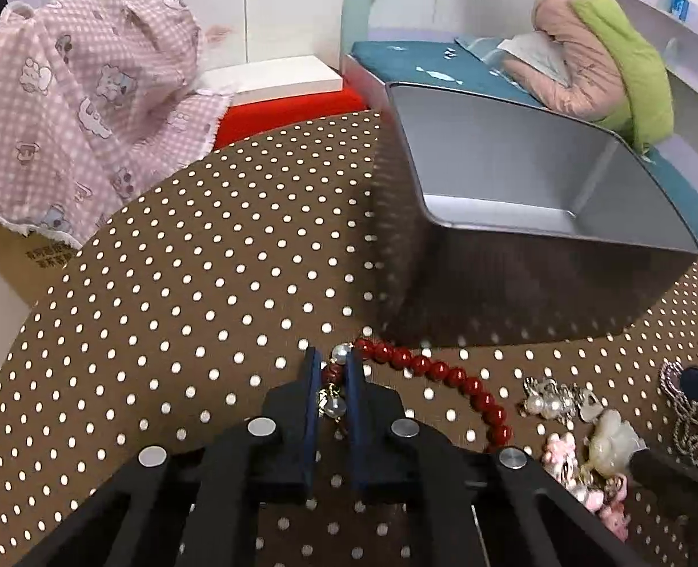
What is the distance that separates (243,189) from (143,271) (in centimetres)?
7.4

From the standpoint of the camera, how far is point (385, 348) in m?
0.13

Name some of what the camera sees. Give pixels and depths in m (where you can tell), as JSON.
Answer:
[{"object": "silver chain", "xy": [685, 413]}, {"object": "open grey box", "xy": [513, 173], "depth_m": 0.177}, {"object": "pink cloth", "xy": [57, 105], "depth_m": 0.363}, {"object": "brown polka-dot table", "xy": [195, 305], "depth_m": 0.142}, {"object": "red bead bracelet", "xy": [437, 369]}]

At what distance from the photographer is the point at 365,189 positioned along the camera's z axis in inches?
7.69

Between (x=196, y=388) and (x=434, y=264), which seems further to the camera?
(x=196, y=388)

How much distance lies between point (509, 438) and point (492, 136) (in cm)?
14.1

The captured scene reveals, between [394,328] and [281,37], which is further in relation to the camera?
[281,37]

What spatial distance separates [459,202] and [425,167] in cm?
3.1

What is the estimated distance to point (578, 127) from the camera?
0.484ft

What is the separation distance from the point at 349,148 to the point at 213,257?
0.12 m

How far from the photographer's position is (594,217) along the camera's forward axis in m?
0.18

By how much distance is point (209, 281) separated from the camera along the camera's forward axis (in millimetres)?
150

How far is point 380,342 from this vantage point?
0.452 ft

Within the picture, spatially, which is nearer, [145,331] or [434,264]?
[434,264]

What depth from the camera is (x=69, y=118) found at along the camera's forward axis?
15.49 inches

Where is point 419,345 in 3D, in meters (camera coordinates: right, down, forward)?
(0.028, 0.025, 0.138)

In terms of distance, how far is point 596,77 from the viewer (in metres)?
0.80

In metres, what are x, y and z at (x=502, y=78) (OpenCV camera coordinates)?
(0.616, -0.797, 1.113)
